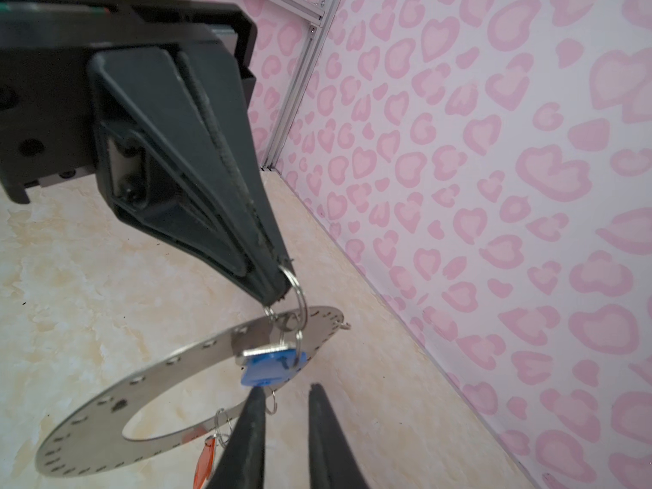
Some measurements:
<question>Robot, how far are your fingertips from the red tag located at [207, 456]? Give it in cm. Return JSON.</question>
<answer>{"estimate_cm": 32.0}</answer>
